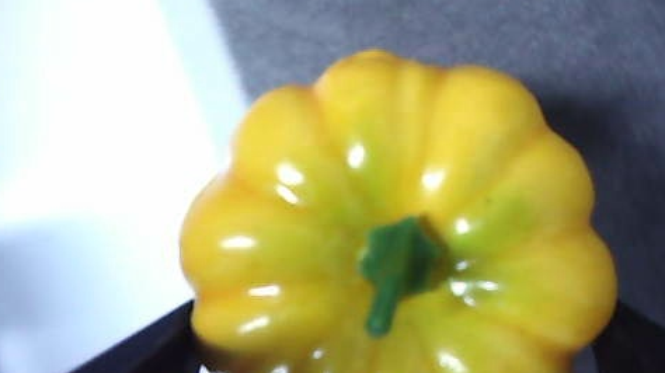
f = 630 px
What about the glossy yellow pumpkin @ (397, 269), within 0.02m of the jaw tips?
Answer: No
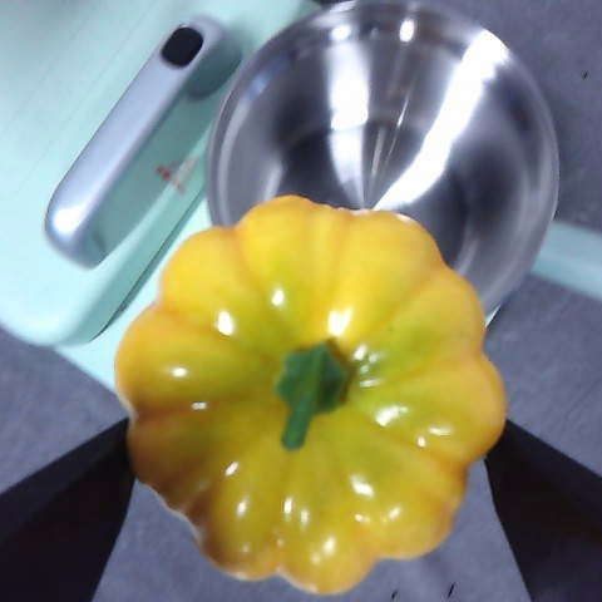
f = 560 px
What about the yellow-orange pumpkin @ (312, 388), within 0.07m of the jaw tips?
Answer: Yes
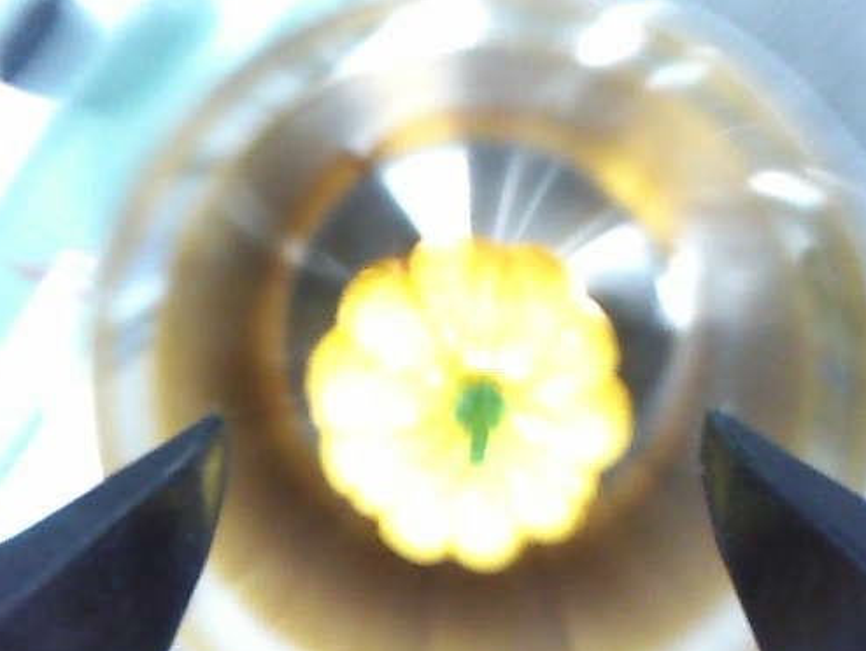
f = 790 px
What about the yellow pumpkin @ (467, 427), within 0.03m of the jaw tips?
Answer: No
